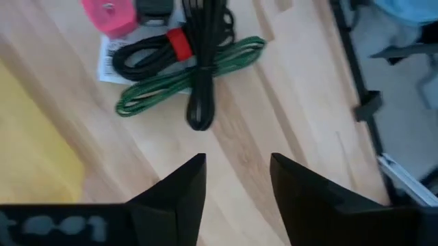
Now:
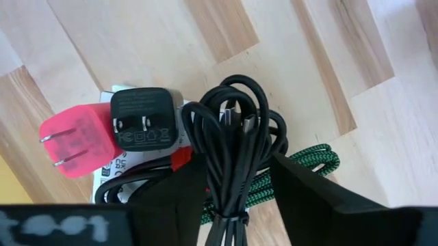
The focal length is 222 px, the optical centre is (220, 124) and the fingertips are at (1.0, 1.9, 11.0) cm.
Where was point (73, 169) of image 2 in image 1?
[104, 24]
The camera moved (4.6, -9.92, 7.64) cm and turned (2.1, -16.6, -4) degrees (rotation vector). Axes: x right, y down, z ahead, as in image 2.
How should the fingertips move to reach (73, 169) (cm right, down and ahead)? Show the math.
Same point in image 1: (104, 24)
Lens distortion: small
With the camera's turn undone = (104, 24) rotated by (-2.1, 16.6, 4) degrees = (184, 37)
Shift in y = 37 - 169 = -132 px
Pixels from centre = 37 - 124 = -87 px
Depth = (focal length × move down - pixels from centre × move ahead) / shift = (222 × (-9.92) - (-87) × 7.64) / (-132) = (-2202.24 - (-664.68)) / (-132) = -1537.56 / (-132) = 11.6 cm
Right of the camera = (x - centre x) × depth / focal length = (73 - 220) × 11.6 / 222 = -7.7 cm
Down from the camera = (y - centre y) × depth / focal length = (169 - 124) × 11.6 / 222 = 2.4 cm
From the fingertips = (right, down, depth) - fingertips = (-7.7, 2.4, 11.6) - (1.0, 1.9, 11.0) = (-8.7, 0.5, 0.6) cm
Between the fingers? no
